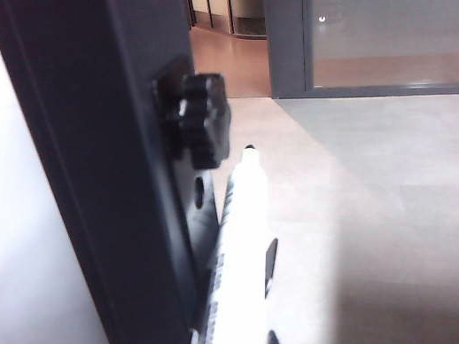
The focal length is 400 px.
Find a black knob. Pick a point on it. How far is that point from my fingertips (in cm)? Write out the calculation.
Where the fingertips would meet: pixel (232, 339), depth: about 9.6 cm
Black knob: pixel (205, 114), depth: about 9.0 cm
Ahead = object depth - fingertip depth = 9.0 - 9.6 = -0.6 cm
Right of the fingertips: about -0.6 cm
Down from the fingertips: about -5.2 cm
Straight-line distance = sqrt(ahead^2 + right^2 + down^2) = sqrt((-0.6)^2 + (-0.6)^2 + (-5.2)^2) = 5.3 cm
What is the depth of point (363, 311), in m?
1.167
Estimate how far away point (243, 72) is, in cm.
319.2
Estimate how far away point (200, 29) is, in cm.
427.4
